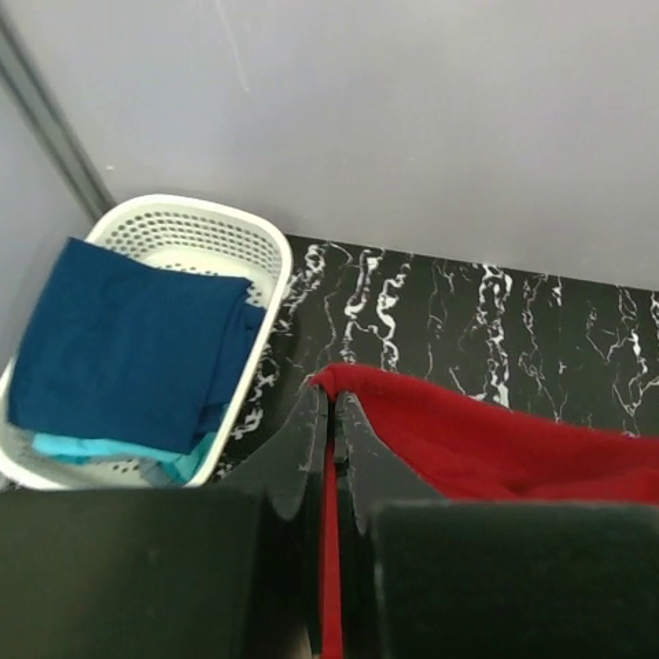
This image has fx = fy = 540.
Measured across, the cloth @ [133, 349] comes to 22.3 centimeters.
